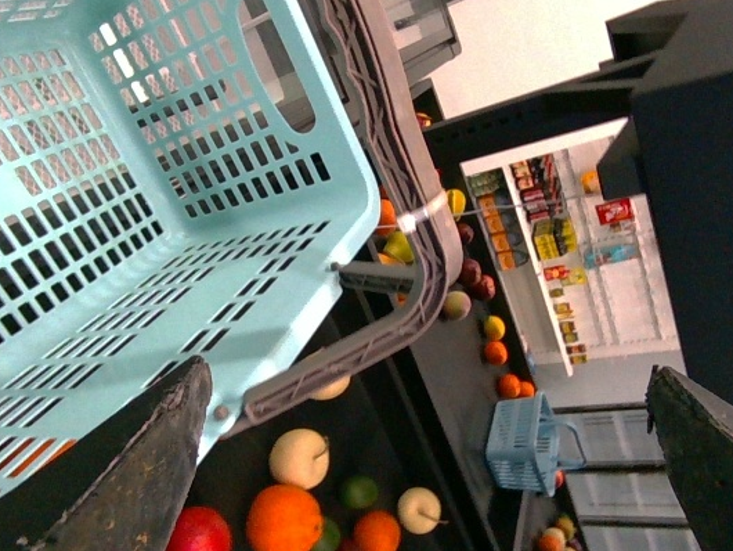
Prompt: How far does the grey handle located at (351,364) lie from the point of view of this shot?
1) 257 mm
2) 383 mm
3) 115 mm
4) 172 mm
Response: 1

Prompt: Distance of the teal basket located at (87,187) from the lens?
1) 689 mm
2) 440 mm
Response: 2

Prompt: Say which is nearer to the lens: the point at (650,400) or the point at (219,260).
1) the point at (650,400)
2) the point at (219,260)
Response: 1

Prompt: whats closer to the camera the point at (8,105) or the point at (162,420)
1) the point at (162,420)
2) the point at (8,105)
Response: 1

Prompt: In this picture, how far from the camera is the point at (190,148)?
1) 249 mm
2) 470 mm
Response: 2

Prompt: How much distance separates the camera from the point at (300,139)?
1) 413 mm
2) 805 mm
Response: 1

